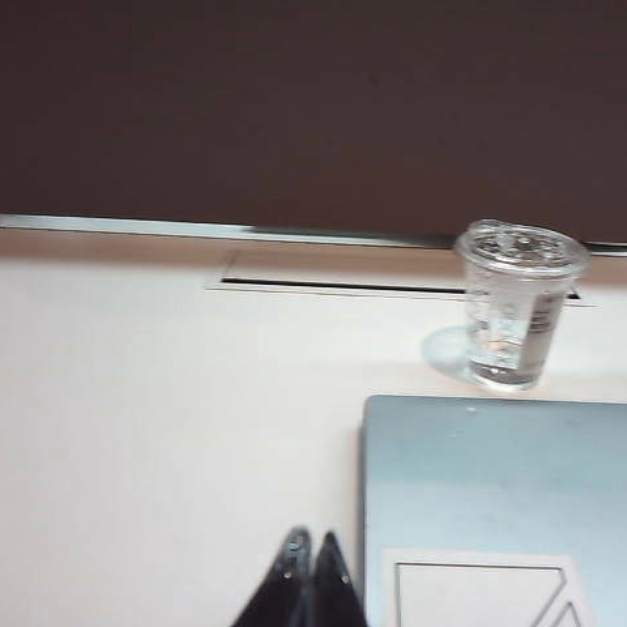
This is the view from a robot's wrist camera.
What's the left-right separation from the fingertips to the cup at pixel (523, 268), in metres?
Right by 0.108 metres.

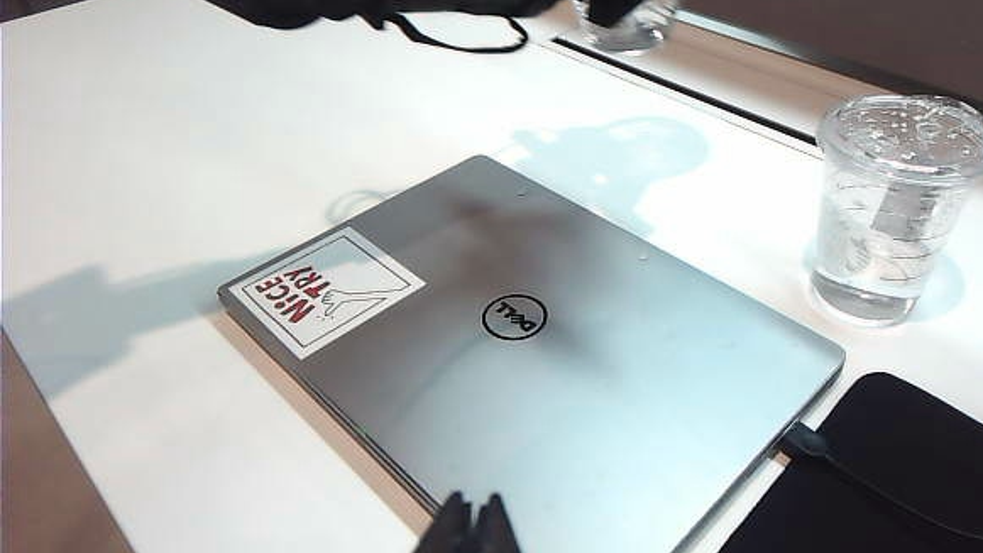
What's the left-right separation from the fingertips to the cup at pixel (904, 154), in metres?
Right by 0.194 metres.

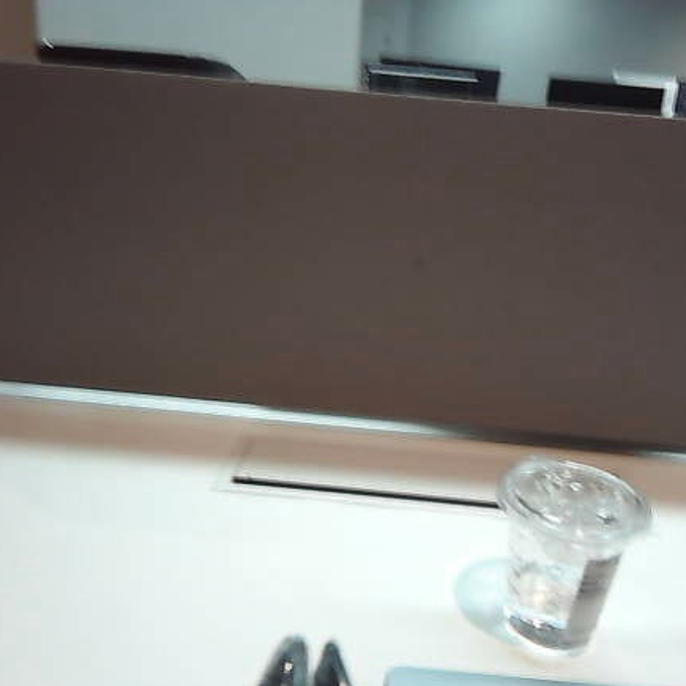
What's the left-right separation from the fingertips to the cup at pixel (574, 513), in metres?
Right by 0.126 metres.

